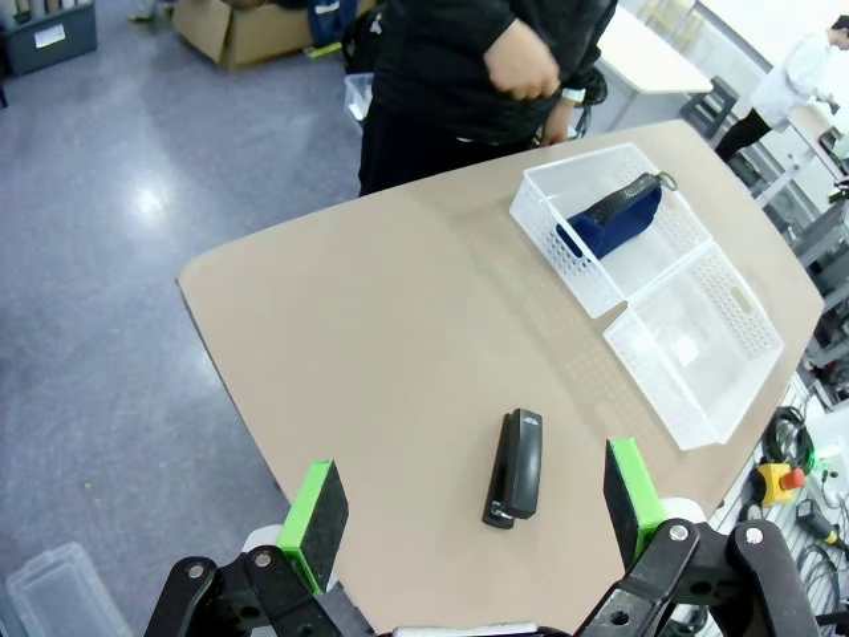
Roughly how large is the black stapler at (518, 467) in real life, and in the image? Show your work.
True size ≈ 12.1 cm
Opposite edges: (505, 529), (530, 412)
Size in the image = √((530 − 505)² + (529 − 412)²) = 120 px
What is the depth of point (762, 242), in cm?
89.0
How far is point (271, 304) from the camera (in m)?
0.49
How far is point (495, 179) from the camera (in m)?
0.68
